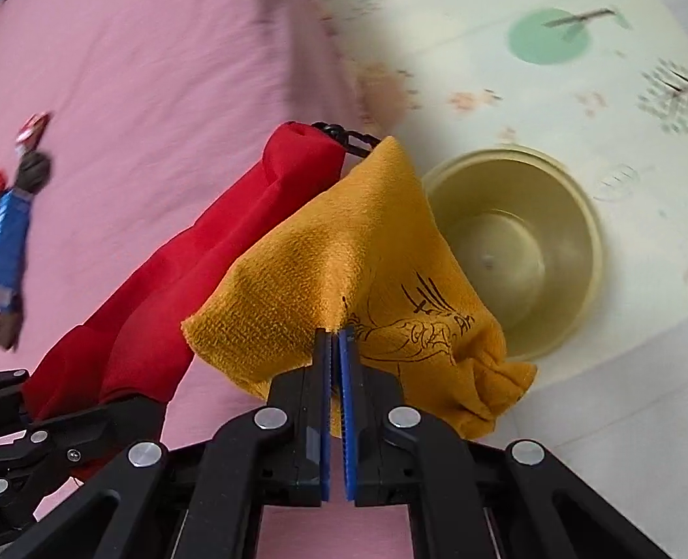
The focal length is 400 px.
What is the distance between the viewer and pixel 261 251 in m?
0.122

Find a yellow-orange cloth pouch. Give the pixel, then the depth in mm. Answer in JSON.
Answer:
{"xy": [364, 270], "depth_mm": 129}

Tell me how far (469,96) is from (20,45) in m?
1.034

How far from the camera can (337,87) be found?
46.1 centimetres

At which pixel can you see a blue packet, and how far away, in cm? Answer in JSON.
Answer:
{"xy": [4, 251], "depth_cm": 40.5}

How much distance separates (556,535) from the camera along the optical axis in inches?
1.92

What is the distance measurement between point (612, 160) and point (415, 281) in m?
0.733

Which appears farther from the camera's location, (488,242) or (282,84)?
(488,242)

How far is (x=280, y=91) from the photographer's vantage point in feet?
1.063

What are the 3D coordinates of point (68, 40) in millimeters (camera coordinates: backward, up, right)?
(-463, 387, -464)

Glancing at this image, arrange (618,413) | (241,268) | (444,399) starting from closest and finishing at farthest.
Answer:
(241,268), (444,399), (618,413)

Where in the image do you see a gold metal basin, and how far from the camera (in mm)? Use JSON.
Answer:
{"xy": [517, 251], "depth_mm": 672}

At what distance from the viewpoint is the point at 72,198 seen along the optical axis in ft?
1.301

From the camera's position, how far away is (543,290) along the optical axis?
64.3 cm

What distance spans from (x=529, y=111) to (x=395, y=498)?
81.0cm

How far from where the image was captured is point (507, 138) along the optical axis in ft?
2.317

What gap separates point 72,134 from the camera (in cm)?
41.4

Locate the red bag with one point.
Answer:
(202, 257)

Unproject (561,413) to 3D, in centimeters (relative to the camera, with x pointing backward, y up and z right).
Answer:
(-65.6, -26.5, 41.4)

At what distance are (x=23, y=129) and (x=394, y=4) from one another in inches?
32.97

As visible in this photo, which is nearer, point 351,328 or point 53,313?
point 351,328
